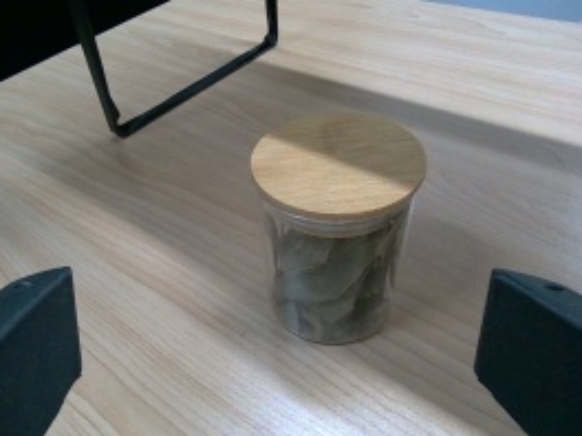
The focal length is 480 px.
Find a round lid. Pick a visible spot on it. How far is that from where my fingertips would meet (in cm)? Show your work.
Where the fingertips would meet: pixel (272, 291), depth ≈ 11.2 cm
Round lid: pixel (340, 161), depth ≈ 18.5 cm
Ahead = object depth - fingertip depth = 18.5 - 11.2 = 7.3 cm
Right of the fingertips ≈ 3.2 cm
Down from the fingertips ≈ -4.6 cm
Total distance = sqrt(ahead^2 + right^2 + down^2) = sqrt(7.3^2 + 3.2^2 + (-4.6)^2) = 9.2 cm
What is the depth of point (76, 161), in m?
0.364
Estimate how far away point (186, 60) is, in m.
0.466
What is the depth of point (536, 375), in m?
0.081
